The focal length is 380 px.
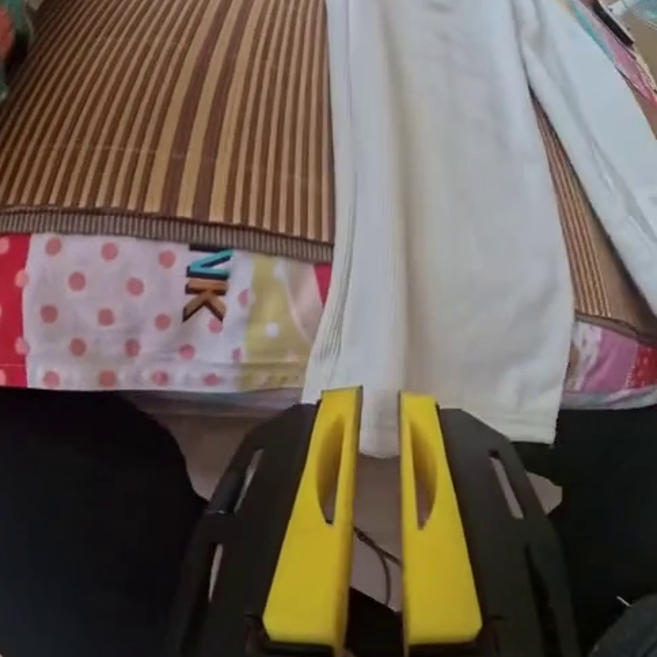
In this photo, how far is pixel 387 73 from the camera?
0.333 meters

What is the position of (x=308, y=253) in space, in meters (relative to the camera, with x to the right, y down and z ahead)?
(-0.016, -0.057, 0.290)

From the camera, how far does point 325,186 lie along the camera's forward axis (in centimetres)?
30.9

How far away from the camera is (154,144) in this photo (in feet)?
0.846

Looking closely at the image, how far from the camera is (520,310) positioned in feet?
1.108

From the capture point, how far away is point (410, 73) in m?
0.356

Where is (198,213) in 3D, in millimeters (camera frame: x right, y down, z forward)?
(-91, -81, 259)

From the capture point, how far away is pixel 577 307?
1.353ft

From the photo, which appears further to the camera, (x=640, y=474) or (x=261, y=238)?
(x=640, y=474)

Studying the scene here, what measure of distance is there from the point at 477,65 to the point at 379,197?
12.04 inches

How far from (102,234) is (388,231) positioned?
0.199m

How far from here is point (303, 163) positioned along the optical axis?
30.6cm

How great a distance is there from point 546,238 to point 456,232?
4.86 inches

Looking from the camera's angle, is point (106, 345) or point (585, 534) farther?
point (585, 534)

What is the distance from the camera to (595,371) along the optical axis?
434 millimetres

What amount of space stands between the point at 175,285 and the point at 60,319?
81 millimetres

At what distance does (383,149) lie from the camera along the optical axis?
11.78 inches

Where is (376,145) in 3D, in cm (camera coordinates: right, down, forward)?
(3.5, -15.2, 30.1)

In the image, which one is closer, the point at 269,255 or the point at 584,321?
the point at 269,255

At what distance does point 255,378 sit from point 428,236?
7.20 inches

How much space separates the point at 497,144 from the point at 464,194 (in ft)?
0.348
